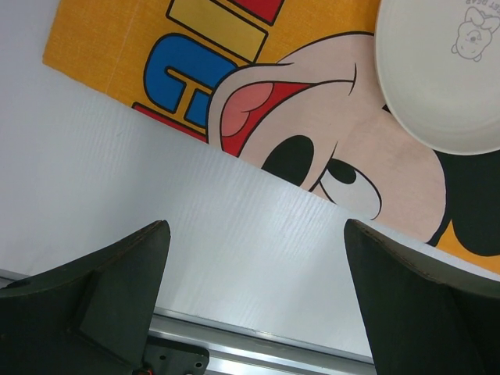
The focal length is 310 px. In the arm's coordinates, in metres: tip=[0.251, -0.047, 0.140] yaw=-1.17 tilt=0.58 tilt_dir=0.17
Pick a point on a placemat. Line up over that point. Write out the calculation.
Placemat: pixel (266, 80)
Going straight down, the gripper lands at: (236, 166)
Gap right in the image ≈ 0.026 m
Gap up in the image ≈ 0.072 m
Image right, in the arm's axes = (cos(yaw), sin(yaw)) = (cos(-1.17), sin(-1.17)) = (0.390, -0.921)
Image up, in the arm's axes = (-sin(yaw), cos(yaw)) = (0.921, 0.390)
Move = gap right * image right + gap up * image up = 0.026 * (0.390, -0.921) + 0.072 * (0.921, 0.390) = (0.076, 0.004) m
Target = tip + move = (0.251, -0.047) + (0.076, 0.004) = (0.327, -0.043) m
Distance to move = sqrt(0.076^2 + 0.004^2) = 0.076 m
Already lined up (within 0.02 m)? 0.076 >= 0.02, so no
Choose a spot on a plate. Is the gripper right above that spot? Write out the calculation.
Plate: pixel (438, 46)
Going straight down, the gripper lands at: (236, 166)
Gap right in the image ≈ 0.168 m
Gap up in the image ≈ 0.097 m
Image right, in the arm's axes = (cos(yaw), sin(yaw)) = (cos(-1.17), sin(-1.17)) = (0.390, -0.921)
Image up, in the arm's axes = (-sin(yaw), cos(yaw)) = (0.921, 0.390)
Move = gap right * image right + gap up * image up = 0.168 * (0.390, -0.921) + 0.097 * (0.921, 0.390) = (0.155, -0.117) m
Target = tip + move = (0.251, -0.047) + (0.155, -0.117) = (0.406, -0.164) m
Distance to move = sqrt(0.155^2 + (-0.117)^2) = 0.194 m
Lined up (within 0.02 m)? 0.194 >= 0.02, so no
